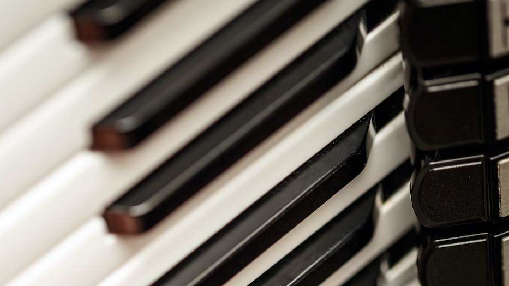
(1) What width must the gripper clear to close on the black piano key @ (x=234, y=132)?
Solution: 11 millimetres
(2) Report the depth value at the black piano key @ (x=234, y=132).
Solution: 403 millimetres
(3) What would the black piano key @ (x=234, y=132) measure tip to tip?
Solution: 80 millimetres
